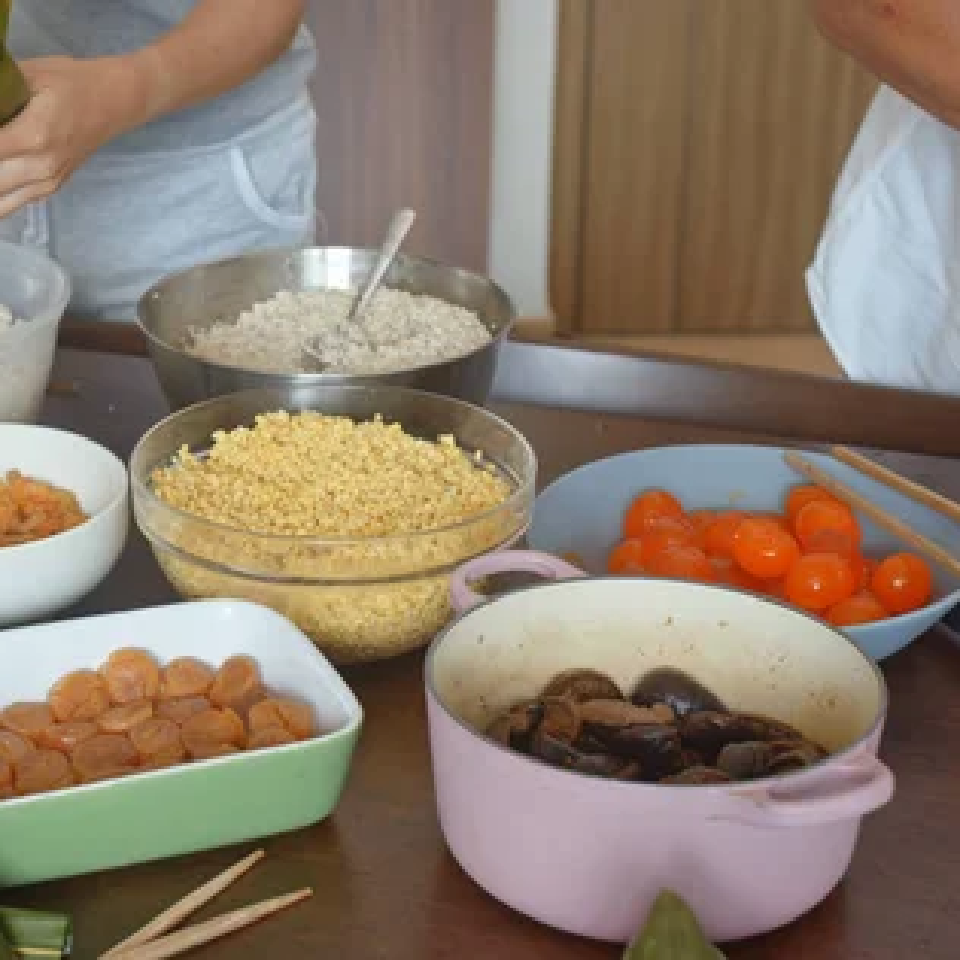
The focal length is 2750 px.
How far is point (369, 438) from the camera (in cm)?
138.8
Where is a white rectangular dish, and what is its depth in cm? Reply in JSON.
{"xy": [104, 803], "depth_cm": 116.0}
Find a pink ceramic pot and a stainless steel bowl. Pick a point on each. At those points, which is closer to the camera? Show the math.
Pink ceramic pot: at (627, 821), depth ≈ 109.8 cm
Stainless steel bowl: at (311, 271), depth ≈ 164.9 cm
Depths: 109.8 < 164.9
Closer to the camera: pink ceramic pot
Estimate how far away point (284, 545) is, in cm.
129.8
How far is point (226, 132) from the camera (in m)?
1.90
